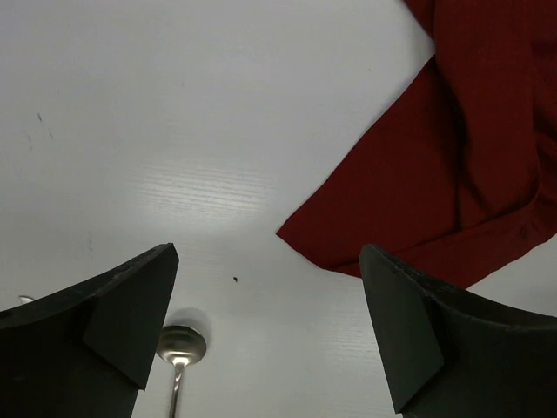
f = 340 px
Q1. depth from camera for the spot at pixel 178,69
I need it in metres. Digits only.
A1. 0.328

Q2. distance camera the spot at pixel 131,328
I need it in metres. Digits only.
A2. 0.107

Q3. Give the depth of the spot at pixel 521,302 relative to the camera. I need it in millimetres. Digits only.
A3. 343

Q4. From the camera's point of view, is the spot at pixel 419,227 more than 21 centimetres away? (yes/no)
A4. yes

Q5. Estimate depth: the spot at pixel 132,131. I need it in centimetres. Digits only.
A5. 32.6

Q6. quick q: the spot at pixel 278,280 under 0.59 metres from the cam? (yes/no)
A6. yes

